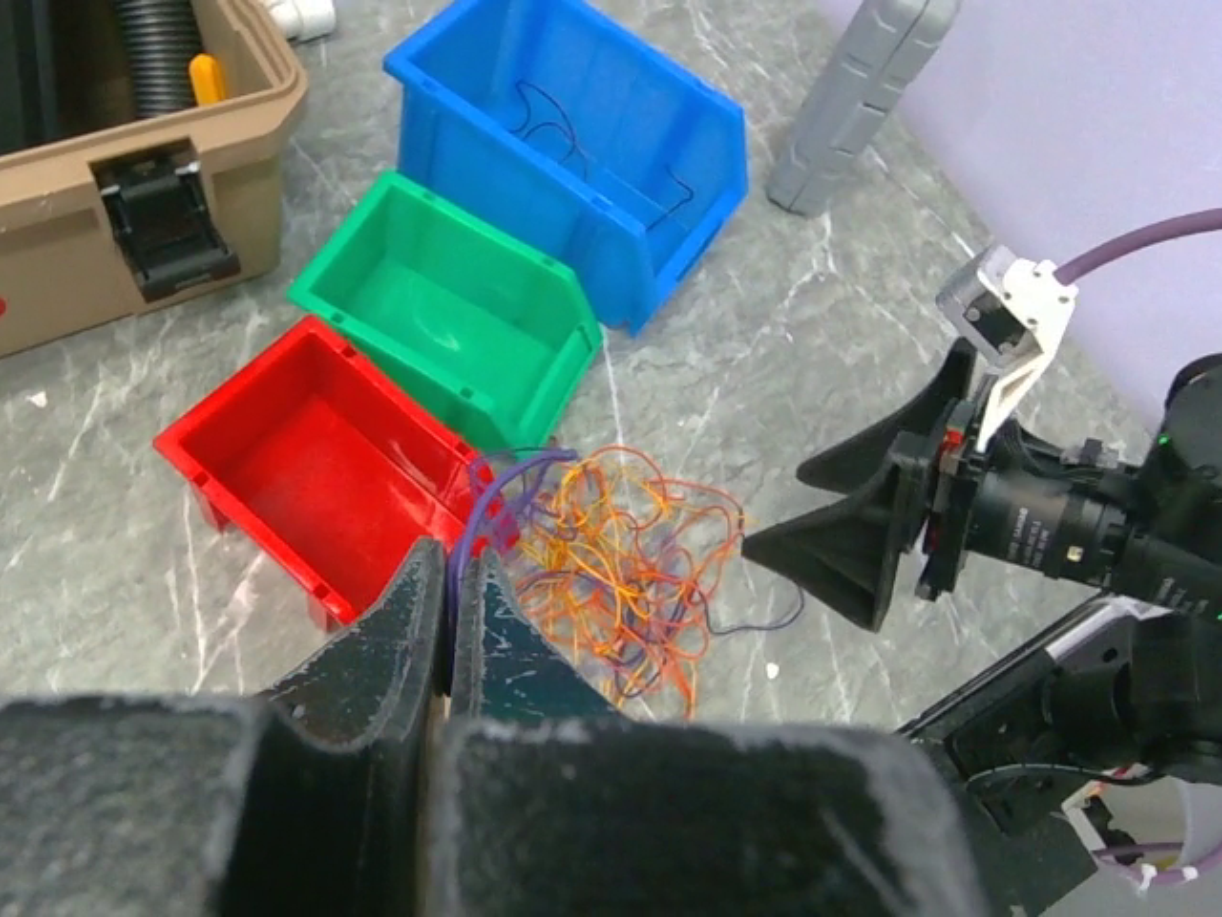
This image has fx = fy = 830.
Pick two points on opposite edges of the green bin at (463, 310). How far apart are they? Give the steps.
Real size ≈ 18.2 cm
Edges: (348, 218), (570, 396)
Size in pixels = sqrt((570 - 348)^2 + (396 - 218)^2) = 285 px
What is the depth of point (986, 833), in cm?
52.3
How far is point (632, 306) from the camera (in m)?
0.576
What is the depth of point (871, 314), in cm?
67.7
